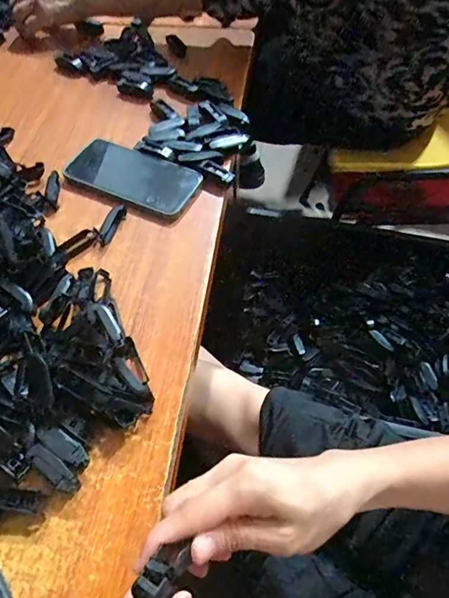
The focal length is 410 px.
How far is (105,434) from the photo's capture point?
0.349 metres

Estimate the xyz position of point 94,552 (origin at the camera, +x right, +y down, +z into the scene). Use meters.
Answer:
(-0.095, 0.186, 0.300)

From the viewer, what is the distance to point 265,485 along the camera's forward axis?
231mm

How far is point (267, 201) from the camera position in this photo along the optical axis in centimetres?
134.3

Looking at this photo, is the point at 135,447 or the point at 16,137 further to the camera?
the point at 16,137

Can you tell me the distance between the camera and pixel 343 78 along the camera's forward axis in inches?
29.01

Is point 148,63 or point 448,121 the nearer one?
point 148,63

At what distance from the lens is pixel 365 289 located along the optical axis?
2.784 feet

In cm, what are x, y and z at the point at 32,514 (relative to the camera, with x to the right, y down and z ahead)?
(-14.6, 16.3, 31.1)

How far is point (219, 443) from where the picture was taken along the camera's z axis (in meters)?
0.538

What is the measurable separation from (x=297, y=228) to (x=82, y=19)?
1.802 ft

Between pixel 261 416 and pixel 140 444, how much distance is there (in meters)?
0.161

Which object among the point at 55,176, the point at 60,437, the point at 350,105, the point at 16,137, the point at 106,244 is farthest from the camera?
the point at 350,105

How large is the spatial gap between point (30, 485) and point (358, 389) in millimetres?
582

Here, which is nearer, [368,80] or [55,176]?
[55,176]

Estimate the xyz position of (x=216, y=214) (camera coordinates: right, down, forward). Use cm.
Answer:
(-0.9, -9.9, 47.7)

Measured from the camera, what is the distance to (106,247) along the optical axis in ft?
1.505

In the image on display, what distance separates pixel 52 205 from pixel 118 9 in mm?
402

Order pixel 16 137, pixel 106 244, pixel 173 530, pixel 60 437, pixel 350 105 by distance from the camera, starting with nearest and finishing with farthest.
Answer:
pixel 173 530 < pixel 60 437 < pixel 106 244 < pixel 16 137 < pixel 350 105

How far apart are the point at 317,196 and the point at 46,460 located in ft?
3.587

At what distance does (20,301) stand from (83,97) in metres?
0.374

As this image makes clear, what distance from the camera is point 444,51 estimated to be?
671 millimetres

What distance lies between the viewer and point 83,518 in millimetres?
313
